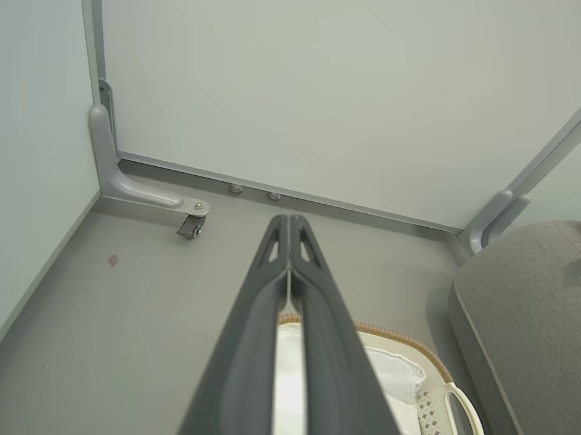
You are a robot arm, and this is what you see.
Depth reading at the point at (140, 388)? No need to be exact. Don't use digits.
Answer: forty-four centimetres
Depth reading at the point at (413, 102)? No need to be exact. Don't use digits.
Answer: sixty-four centimetres
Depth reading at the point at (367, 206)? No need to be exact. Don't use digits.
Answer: eighty-three centimetres
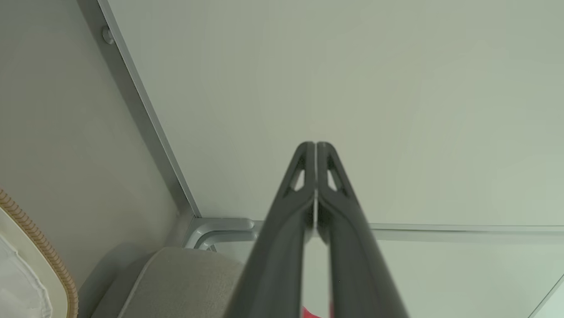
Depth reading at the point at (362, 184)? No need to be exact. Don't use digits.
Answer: seventy-seven centimetres
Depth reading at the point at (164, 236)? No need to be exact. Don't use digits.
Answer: eighty-nine centimetres
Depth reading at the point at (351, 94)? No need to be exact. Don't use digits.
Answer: sixty-five centimetres
